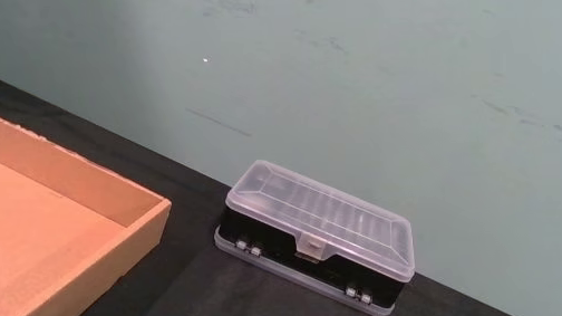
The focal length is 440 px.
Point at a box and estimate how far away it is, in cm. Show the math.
Location: (290, 223)
Edge pixels: (226, 198), (412, 276)
Size in the image = √((412 − 226)² + (276 − 198)²) = 202 px
True size ≈ 15.1 cm
Distance = focal length × true size ÷ size in the image = 440 × 15.1 ÷ 202 = 32.9 cm
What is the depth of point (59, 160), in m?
0.345
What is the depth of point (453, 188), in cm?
64.1
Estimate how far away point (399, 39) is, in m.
0.597
